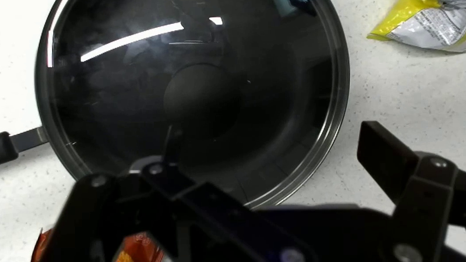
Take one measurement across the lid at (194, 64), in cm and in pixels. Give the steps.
Real size: about 27.8 cm
Edges: (42, 40), (347, 89)
Size in the image = sqrt((347 - 42)^2 + (89 - 40)^2) = 309 px
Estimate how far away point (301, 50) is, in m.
0.332
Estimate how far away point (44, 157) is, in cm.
35.4
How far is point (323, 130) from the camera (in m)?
0.327
